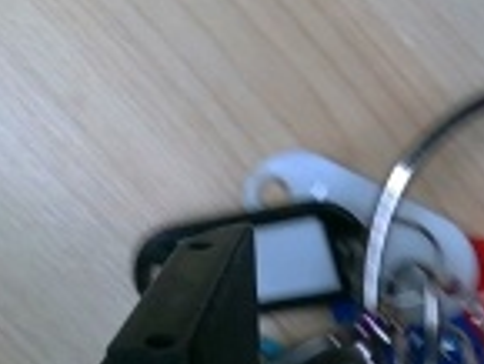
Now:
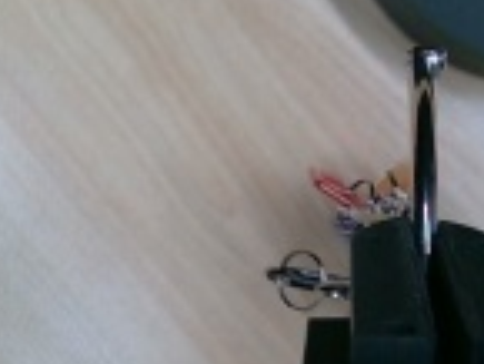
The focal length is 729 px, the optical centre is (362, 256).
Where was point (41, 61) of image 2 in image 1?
out of view
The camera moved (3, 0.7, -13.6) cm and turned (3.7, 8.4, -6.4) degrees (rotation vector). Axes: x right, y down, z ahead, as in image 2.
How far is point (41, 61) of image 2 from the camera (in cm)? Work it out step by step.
In image 1: out of view, so can't triangulate
Estimated depth: about 26.8 cm
